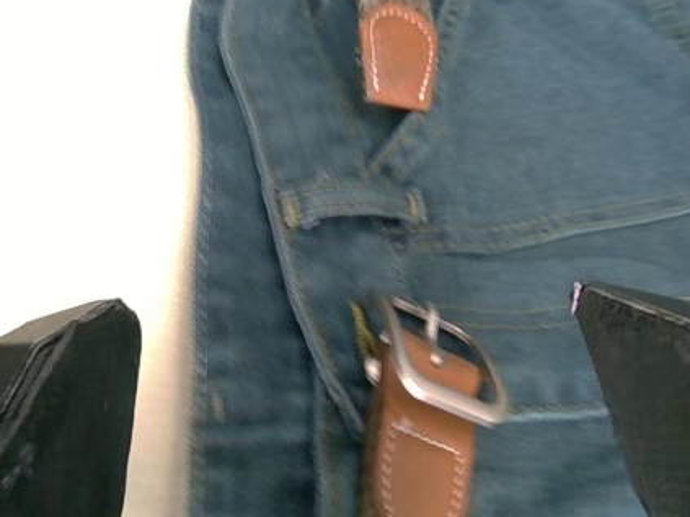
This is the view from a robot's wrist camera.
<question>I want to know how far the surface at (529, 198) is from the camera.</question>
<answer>248 mm</answer>
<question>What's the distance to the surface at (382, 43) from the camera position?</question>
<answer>199 mm</answer>
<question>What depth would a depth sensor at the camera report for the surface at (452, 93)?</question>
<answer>262 mm</answer>
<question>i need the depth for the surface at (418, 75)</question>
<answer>204 mm</answer>
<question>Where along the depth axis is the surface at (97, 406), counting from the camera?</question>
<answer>80 mm</answer>
